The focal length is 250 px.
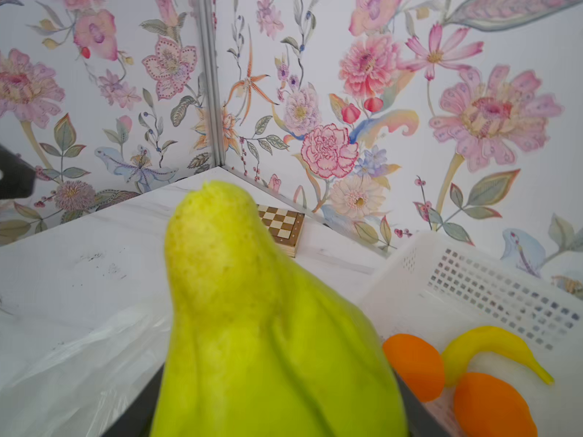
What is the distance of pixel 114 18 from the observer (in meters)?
0.53

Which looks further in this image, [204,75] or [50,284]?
[204,75]

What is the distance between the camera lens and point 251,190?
2.486ft

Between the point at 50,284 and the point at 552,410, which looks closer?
the point at 552,410

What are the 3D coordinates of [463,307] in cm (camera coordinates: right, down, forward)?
(28.7, 13.8, 44.4)

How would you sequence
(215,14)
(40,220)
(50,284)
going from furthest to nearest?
(215,14) → (40,220) → (50,284)

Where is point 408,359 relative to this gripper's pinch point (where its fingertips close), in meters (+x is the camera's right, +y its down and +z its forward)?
(0.151, 0.115, 0.224)

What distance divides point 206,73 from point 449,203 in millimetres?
748

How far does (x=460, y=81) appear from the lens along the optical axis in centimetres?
40.9

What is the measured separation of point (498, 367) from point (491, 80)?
399 mm

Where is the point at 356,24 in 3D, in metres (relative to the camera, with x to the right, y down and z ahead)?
(0.123, -0.350, 0.466)

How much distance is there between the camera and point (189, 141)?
31.68 inches

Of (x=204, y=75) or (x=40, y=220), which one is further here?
(x=204, y=75)

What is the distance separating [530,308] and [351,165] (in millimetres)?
374

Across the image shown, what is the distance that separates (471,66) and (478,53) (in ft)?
0.05

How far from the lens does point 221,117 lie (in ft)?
2.69

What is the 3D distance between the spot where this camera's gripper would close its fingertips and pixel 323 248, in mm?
478

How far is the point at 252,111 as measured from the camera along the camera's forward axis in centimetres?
72.5

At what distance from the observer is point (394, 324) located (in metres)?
0.43

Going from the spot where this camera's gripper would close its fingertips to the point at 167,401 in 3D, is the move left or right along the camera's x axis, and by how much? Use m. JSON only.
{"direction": "left", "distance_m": 0.020}

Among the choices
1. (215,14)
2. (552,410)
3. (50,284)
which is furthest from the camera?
(215,14)

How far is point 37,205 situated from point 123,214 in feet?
0.66

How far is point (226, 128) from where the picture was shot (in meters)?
0.83

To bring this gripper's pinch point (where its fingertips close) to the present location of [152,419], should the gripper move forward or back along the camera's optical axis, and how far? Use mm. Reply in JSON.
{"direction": "back", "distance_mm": 42}

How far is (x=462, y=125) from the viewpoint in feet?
1.42

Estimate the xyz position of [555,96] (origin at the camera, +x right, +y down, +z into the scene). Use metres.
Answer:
(0.357, -0.156, 0.356)

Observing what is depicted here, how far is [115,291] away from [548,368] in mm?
691
